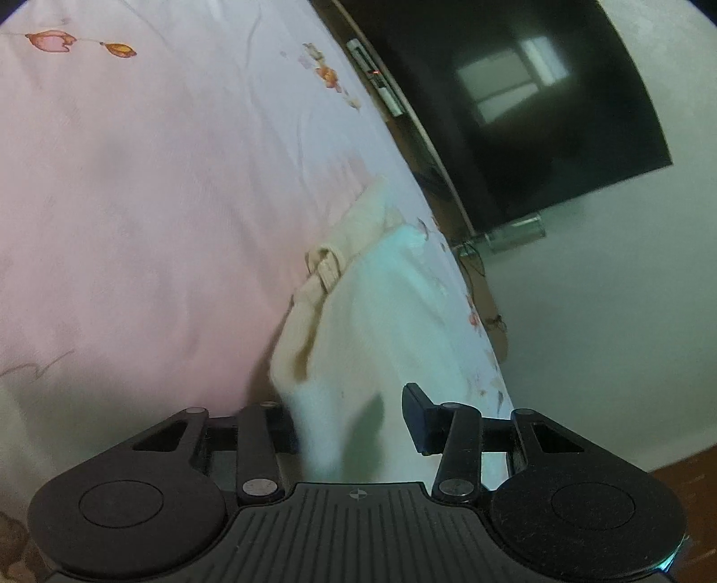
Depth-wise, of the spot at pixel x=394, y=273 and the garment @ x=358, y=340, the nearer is the garment @ x=358, y=340.
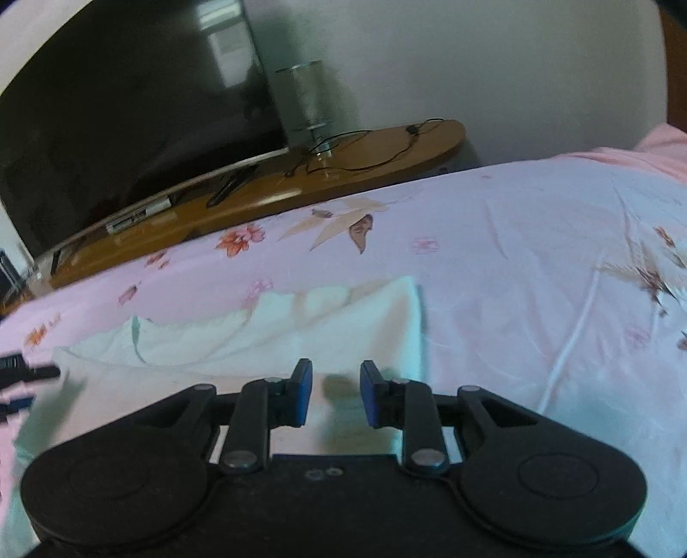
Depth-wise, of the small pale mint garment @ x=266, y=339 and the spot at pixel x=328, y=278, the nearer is the small pale mint garment @ x=266, y=339.
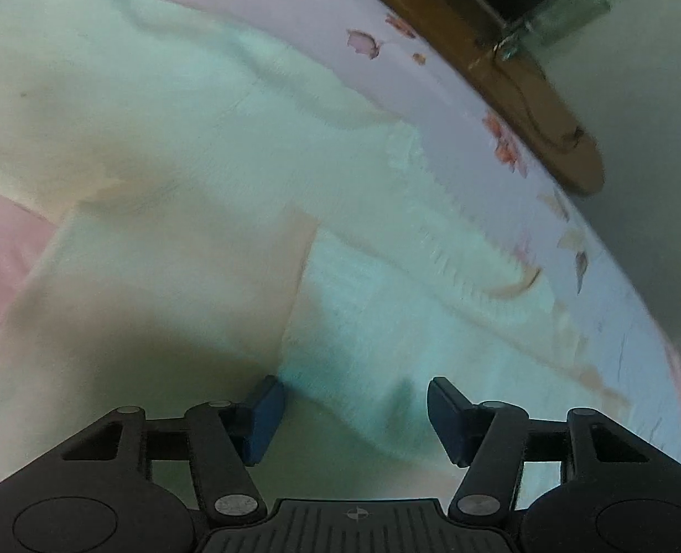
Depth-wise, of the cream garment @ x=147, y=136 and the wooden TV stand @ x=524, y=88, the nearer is the cream garment.
